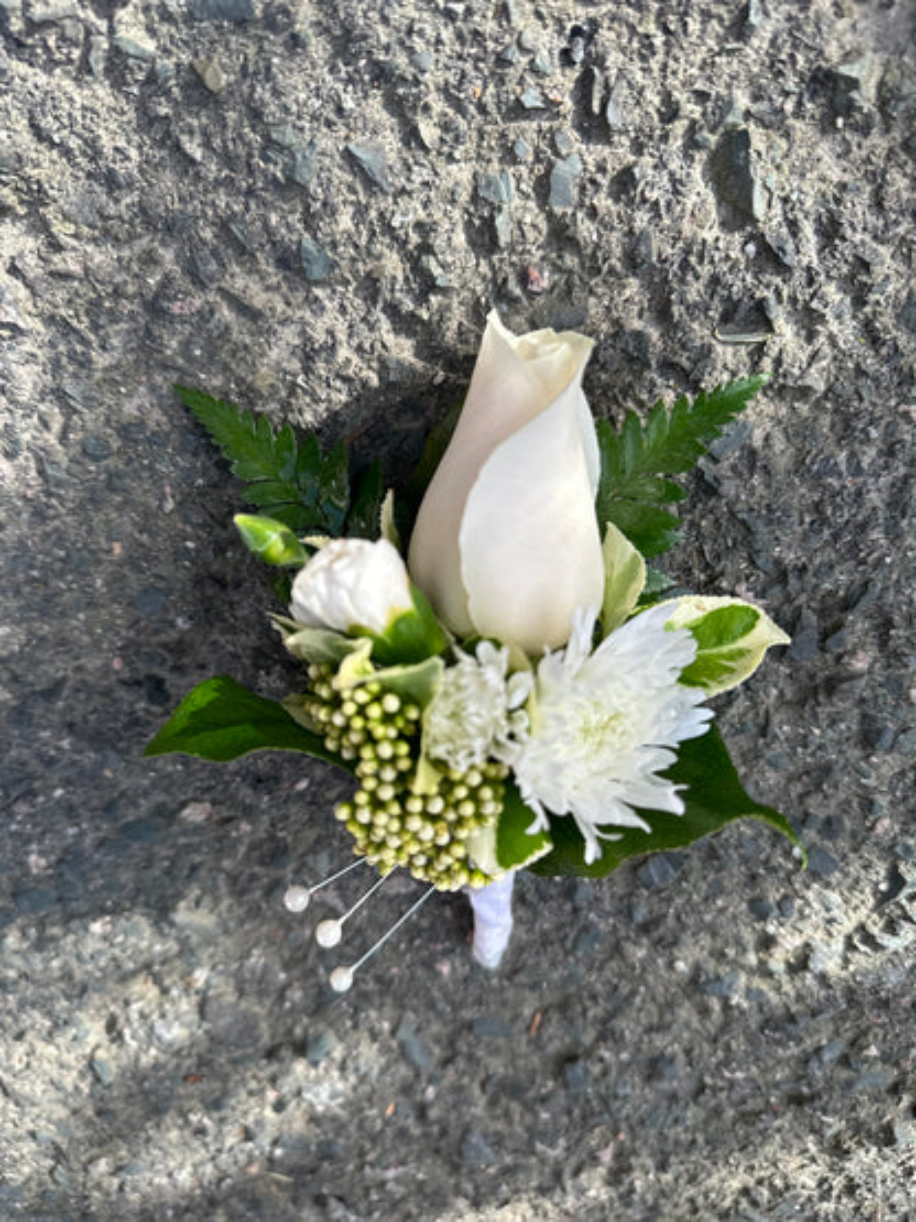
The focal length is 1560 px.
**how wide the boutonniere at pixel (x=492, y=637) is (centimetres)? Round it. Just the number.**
10

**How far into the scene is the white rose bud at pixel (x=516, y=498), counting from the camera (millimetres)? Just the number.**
228

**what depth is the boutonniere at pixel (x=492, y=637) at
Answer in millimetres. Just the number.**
236

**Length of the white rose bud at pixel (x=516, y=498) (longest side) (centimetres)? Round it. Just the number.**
5

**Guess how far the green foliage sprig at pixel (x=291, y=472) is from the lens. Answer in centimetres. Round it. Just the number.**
26

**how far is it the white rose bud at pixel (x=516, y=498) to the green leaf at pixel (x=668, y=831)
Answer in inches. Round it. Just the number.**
2

